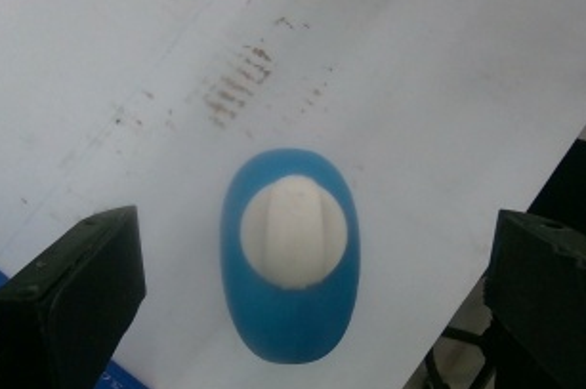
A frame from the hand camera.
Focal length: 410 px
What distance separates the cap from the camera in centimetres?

11.7 cm

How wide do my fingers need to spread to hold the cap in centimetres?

3.2 cm

